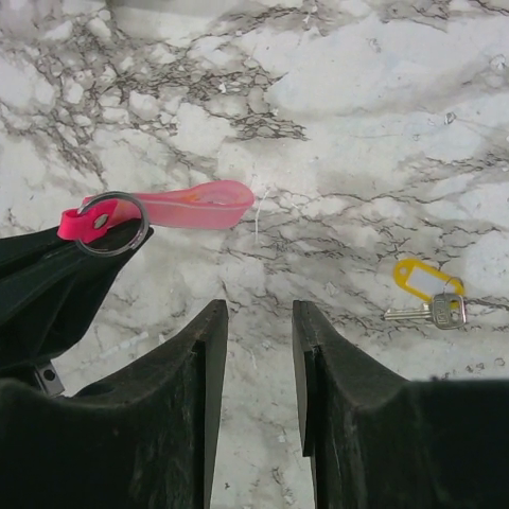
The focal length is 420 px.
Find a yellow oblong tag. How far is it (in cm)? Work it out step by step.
Pixel: (421, 280)
Endpoints: (395, 267), (447, 292)
Apparent size = √((447 − 395)² + (292 − 267)²) = 58 px
Physical size ≈ 3.8 cm
Distance = focal length × physical size / apparent size = 420 × 3.8 / 58 = 27.5 cm
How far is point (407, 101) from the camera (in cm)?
29.5
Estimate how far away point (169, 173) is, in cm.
37.0
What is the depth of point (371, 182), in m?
0.303
